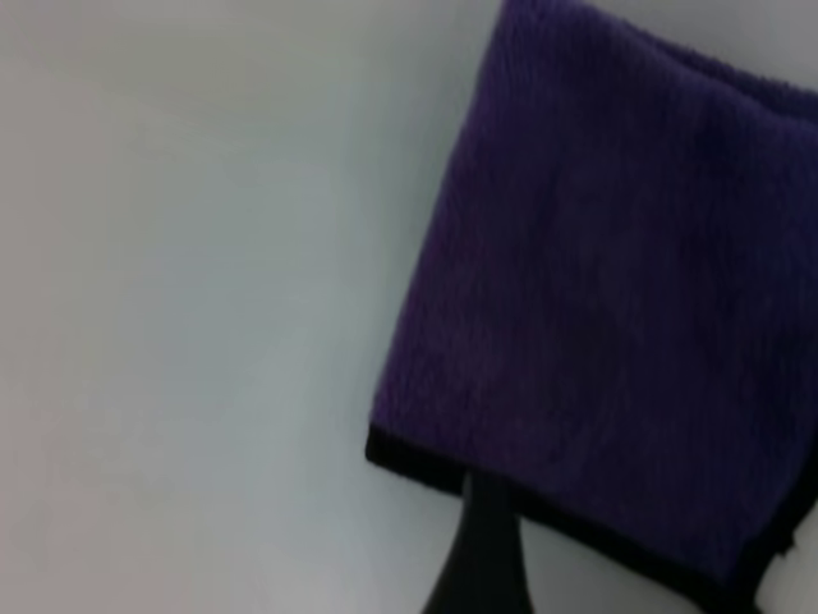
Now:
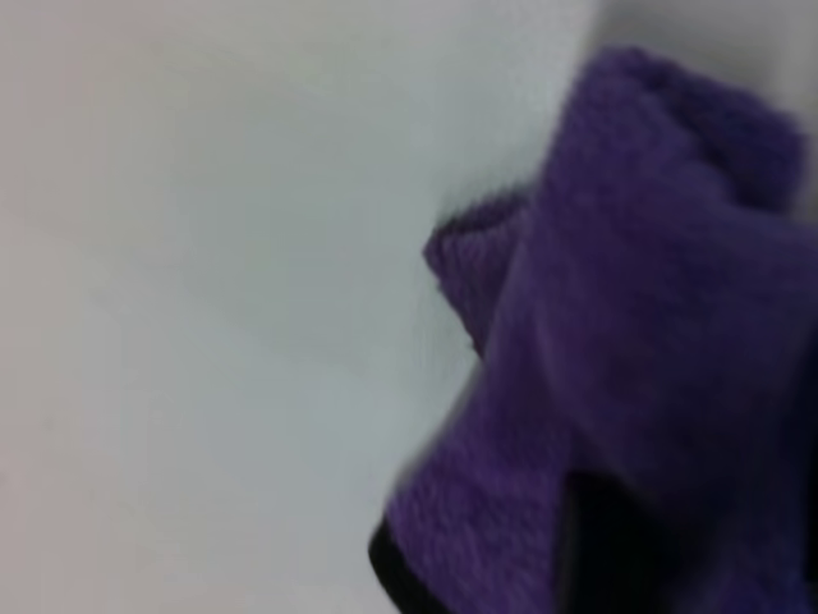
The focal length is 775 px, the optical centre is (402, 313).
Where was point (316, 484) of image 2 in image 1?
[99, 290]
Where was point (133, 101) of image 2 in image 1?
out of view
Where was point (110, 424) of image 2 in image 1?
out of view
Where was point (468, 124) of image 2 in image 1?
out of view
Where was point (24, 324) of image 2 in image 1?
out of view
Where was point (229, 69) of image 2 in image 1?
out of view
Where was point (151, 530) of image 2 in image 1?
out of view
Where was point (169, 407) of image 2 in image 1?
out of view
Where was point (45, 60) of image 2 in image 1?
out of view
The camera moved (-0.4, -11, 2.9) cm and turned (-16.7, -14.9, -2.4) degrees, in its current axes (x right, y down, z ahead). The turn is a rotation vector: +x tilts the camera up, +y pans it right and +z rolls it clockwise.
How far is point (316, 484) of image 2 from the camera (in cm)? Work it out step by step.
Match in image 1: (99, 290)
Lens distortion: small
Corrected for the turn = (99, 290) rotated by (16.7, 14.9, 2.4) degrees = (312, 55)
Disparity in y = 55 - 484 = -429 px
Pixels from centre = 55 - 313 = -258 px
Depth = (focal length * move down - pixels from centre * move ahead) / disparity = (775 * (-11) - (-258) * 2.9) / (-429) = (-8525 - (-748.2)) / (-429) = -7776.8 / (-429) = 18.1 cm
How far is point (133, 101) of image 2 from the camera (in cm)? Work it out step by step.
Match in image 1: out of view, so can't triangulate
Depth ~ 15.1 cm
